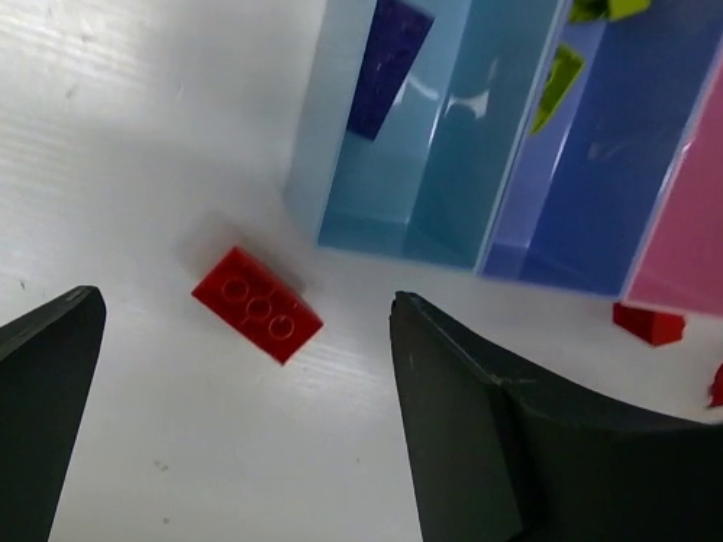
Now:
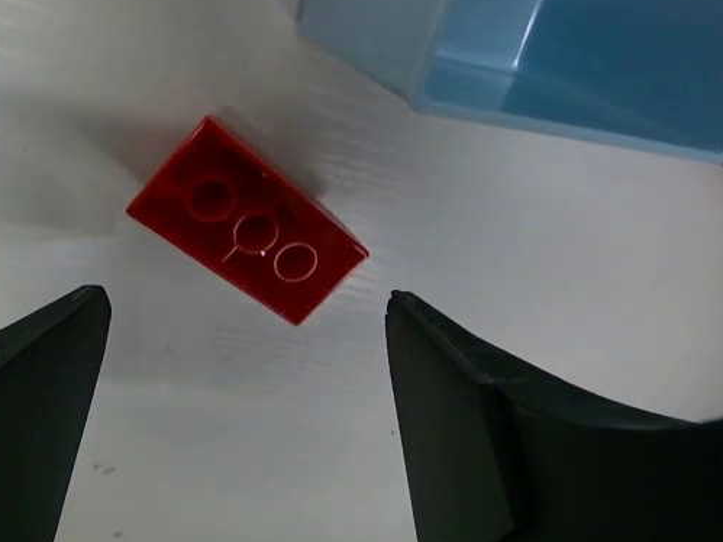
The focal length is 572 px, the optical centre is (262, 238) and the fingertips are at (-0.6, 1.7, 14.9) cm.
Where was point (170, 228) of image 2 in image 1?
[213, 303]
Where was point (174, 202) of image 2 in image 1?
[215, 290]
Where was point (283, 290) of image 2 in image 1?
[274, 343]
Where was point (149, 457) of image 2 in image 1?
[188, 459]
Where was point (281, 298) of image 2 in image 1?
[273, 348]
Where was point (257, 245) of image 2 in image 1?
[259, 316]
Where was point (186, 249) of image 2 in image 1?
[221, 316]
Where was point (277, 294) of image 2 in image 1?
[271, 345]
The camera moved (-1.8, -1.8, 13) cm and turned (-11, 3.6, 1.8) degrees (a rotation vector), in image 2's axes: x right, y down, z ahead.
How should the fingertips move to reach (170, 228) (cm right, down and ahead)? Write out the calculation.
In image 1: (213, 303)
Lens distortion: small
Corrected for the turn = (213, 303) rotated by (11, -3.6, -1.8) degrees = (177, 195)
Shift in y = 195 − 228 = -33 px
Pixels from centre = 195 − 238 = -43 px
Depth = (focal length × move down − pixels from centre × move ahead) ÷ shift = (572 × (-1.8) − (-43) × 13) ÷ (-33) = (-1029.6 − (-559)) ÷ (-33) = -470.6 ÷ (-33) = 14.3 cm
Right of the camera = (x − centre x) × depth ÷ focal length = (170 − 262) × 14.3 ÷ 572 = -2.3 cm
Down from the camera = (y − centre y) × depth ÷ focal length = (228 − 238) × 14.3 ÷ 572 = -0.2 cm
Offset = (right, down, depth) − fingertips = (-2.3, -0.2, 14.3) − (-0.6, 1.7, 14.9) = (-1.7, -1.9, -0.6) cm
If I closed now, would that point be between the fingertips? maybe
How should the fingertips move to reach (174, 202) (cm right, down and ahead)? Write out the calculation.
In image 1: (215, 290)
Lens distortion: small
Corrected for the turn = (215, 290) rotated by (11, -3.6, -1.8) degrees = (178, 182)
Shift in y = 182 − 202 = -20 px
Pixels from centre = 182 − 238 = -56 px
Depth = (focal length × move down − pixels from centre × move ahead) ÷ shift = (572 × (-1.8) − (-56) × 13) ÷ (-20) = (-1029.6 − (-728)) ÷ (-20) = -301.6 ÷ (-20) = 15.1 cm
Right of the camera = (x − centre x) × depth ÷ focal length = (174 − 262) × 15.1 ÷ 572 = -2.3 cm
Down from the camera = (y − centre y) × depth ÷ focal length = (202 − 238) × 15.1 ÷ 572 = -1.0 cm
Offset = (right, down, depth) − fingertips = (-2.3, -1.0, 15.1) − (-0.6, 1.7, 14.9) = (-1.7, -2.7, 0.2) cm
If I closed now, would that point be between the fingertips? no
